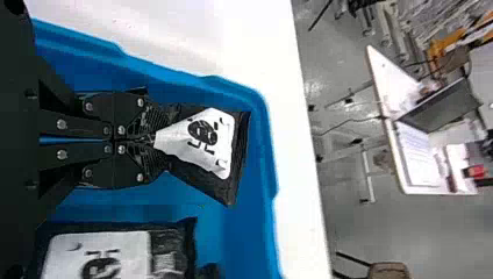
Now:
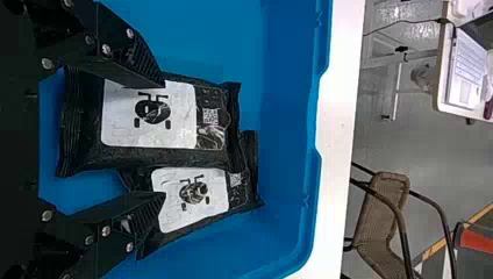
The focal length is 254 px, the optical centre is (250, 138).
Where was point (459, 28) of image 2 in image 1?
[398, 121]
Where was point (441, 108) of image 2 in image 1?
[408, 191]
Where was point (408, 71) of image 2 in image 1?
[371, 157]
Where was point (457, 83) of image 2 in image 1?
[413, 165]
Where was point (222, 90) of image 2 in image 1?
[178, 229]
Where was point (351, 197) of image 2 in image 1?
out of view
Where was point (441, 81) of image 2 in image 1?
[399, 167]
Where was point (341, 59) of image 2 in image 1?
[297, 170]
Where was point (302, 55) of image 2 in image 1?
[253, 182]
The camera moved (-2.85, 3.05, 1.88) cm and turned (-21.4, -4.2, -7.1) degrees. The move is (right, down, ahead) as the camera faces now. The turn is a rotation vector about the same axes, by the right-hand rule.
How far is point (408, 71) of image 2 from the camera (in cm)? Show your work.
Match in image 1: (371, 157)
Lens distortion: small
Corrected for the turn = (371, 157) rotated by (21.4, 4.2, 7.1) degrees = (402, 76)
Parallax in x = 402 − 408 = -6 px, too small to triangulate
Estimated depth ≈ 213.6 cm
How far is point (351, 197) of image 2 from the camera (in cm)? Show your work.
Match in image 1: out of view, so can't triangulate
Estimated depth ≈ 184.9 cm
